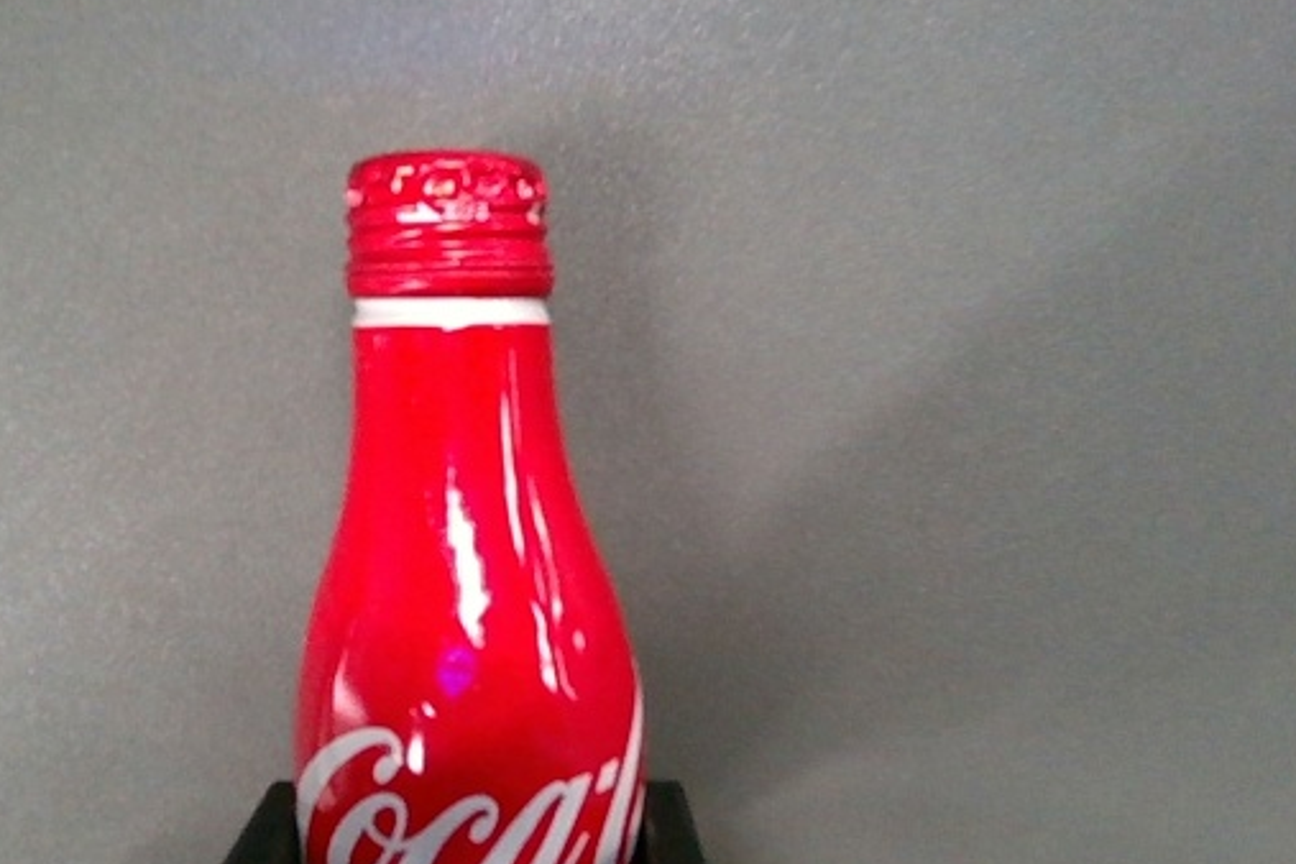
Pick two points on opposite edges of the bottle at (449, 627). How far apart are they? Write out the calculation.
Physical size: about 4.3 cm
Opposite edges: (310, 627), (622, 627)
Size in pixels = 622 - 310 = 312 px
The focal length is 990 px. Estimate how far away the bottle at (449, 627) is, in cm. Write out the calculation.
Depth = focal length * physical size / size in pixels = 990 * 4.3 / 312 = 13.6 cm
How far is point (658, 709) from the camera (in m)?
0.174
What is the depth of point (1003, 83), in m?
0.159
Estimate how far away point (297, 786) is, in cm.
13.7
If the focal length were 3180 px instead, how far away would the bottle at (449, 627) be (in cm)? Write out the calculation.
Depth = focal length * physical size / size in pixels = 3180 * 4.3 / 312 = 43.8 cm
